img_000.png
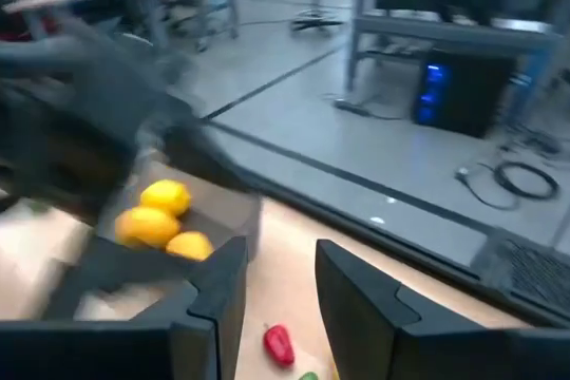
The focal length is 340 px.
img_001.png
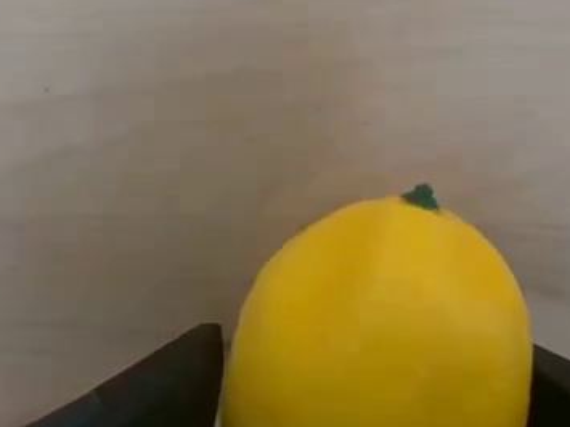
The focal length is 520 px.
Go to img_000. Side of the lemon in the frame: left.
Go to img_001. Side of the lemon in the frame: right.
